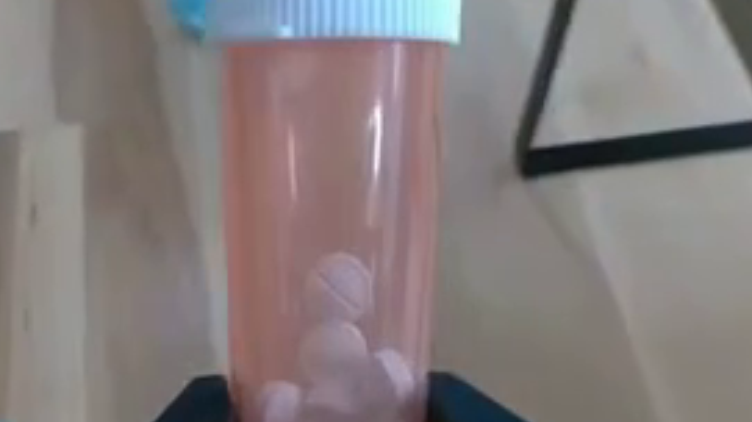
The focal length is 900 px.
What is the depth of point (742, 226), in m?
0.308
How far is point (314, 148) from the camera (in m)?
0.094
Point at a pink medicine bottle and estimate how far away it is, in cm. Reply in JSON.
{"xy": [334, 31], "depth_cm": 9.0}
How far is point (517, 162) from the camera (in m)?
0.326
